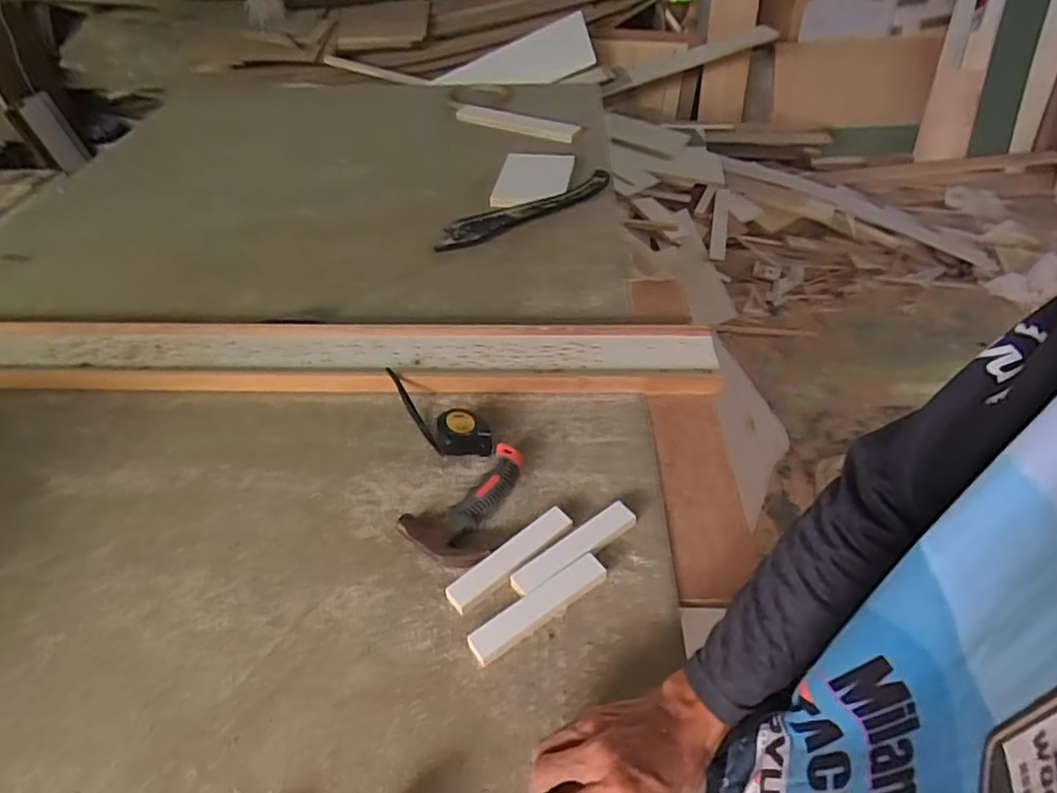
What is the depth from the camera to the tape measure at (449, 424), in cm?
77.3
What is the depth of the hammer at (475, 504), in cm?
67.3
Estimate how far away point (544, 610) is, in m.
0.577
